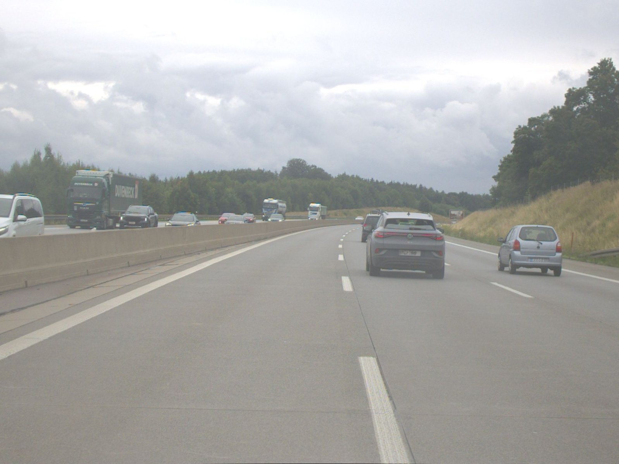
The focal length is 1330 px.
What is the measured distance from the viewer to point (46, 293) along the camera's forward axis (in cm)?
2296

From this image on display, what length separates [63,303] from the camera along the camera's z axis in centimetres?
2085

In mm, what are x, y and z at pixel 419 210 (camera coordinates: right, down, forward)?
(2553, -505, 30814)

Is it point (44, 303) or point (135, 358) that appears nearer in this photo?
point (135, 358)

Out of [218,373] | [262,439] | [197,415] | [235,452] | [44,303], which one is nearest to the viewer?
[235,452]

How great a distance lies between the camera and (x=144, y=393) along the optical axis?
1093 centimetres

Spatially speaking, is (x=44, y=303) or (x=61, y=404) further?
(x=44, y=303)

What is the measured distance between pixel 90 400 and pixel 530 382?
4.16 metres

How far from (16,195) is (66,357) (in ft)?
88.1

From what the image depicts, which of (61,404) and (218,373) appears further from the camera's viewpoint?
(218,373)

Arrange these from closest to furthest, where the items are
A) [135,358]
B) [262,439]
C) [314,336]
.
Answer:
[262,439] → [135,358] → [314,336]

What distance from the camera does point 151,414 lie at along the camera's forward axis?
983cm

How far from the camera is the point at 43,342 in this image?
14.6 m

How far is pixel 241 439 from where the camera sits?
8.81m

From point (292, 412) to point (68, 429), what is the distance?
1.81 meters

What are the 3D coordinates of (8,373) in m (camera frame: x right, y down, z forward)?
(-2.70, 1.27, 11.92)

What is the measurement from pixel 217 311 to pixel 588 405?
367 inches

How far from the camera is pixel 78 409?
32.9 ft

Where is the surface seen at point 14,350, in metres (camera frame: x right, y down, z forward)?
(-3.06, 1.22, 13.76)

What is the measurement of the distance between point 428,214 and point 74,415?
21.8m

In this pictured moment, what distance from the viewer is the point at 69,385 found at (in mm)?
11255

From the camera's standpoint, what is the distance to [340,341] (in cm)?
1556

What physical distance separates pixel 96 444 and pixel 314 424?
67.4 inches
